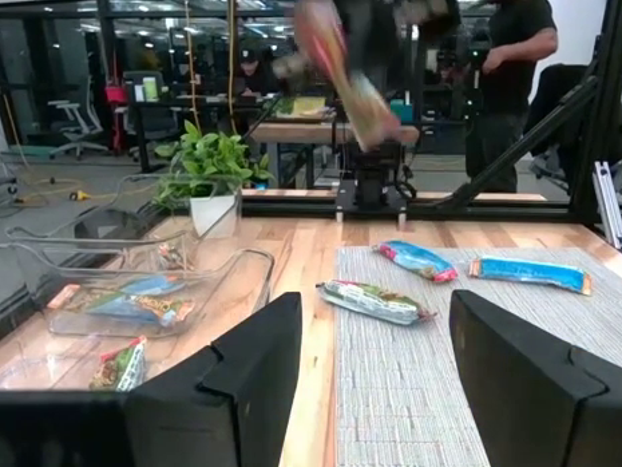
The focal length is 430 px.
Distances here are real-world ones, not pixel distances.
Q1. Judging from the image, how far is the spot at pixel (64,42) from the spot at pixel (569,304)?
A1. 5.254 m

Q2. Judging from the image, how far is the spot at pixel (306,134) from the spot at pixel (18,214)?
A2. 2.896 m

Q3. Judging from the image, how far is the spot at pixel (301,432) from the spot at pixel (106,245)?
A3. 0.431 m

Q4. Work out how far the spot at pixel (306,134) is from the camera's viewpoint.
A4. 2.085 m

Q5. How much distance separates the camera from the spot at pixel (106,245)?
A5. 0.616 m

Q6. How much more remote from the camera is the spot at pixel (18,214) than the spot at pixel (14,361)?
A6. 3.306 m

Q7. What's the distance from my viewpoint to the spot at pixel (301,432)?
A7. 0.308 m

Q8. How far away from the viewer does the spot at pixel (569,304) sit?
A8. 0.461 m

